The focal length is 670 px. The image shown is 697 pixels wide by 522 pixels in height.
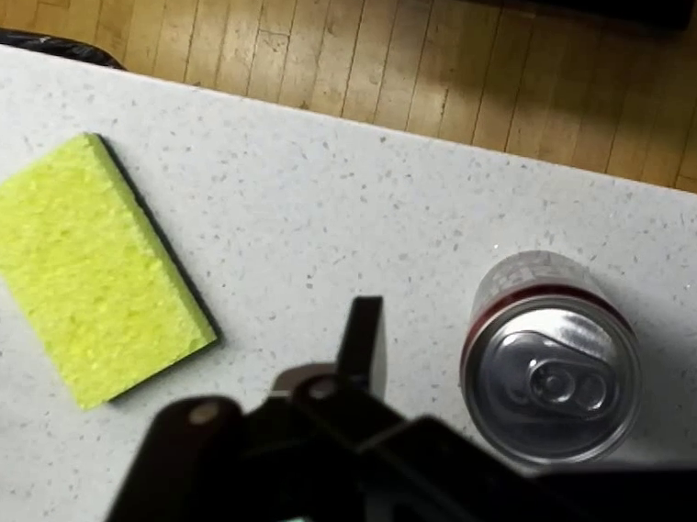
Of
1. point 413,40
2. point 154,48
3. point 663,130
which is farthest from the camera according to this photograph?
point 154,48

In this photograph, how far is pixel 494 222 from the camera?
11.89 inches

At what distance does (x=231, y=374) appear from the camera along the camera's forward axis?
334 millimetres

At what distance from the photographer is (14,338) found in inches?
14.10

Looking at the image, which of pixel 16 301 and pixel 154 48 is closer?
pixel 16 301

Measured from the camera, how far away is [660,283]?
290mm

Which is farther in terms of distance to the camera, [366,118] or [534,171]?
[366,118]

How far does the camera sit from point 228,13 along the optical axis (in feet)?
3.93

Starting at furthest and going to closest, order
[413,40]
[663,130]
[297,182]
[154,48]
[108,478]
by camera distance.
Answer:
[154,48] → [413,40] → [663,130] → [108,478] → [297,182]

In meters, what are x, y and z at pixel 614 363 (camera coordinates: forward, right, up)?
(0.195, 0.080, -0.031)

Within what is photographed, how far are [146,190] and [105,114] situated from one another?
4.0 centimetres

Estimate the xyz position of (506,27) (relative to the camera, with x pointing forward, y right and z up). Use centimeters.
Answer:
(108.9, 26.2, 39.0)

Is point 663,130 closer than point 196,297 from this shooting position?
No

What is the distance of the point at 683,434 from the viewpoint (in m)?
0.29

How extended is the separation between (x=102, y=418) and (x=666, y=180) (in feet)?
3.19

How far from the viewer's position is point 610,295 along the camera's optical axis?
29.5 centimetres

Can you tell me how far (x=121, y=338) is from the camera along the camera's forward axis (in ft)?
1.06

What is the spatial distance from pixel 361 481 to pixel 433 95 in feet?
3.56

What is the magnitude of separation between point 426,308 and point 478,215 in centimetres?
5.0

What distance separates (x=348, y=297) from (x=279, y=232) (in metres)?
0.04

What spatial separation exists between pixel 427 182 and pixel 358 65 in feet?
2.95

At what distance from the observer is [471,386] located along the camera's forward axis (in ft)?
0.65

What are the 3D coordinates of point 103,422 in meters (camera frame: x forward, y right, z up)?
(0.352, -0.119, -0.079)
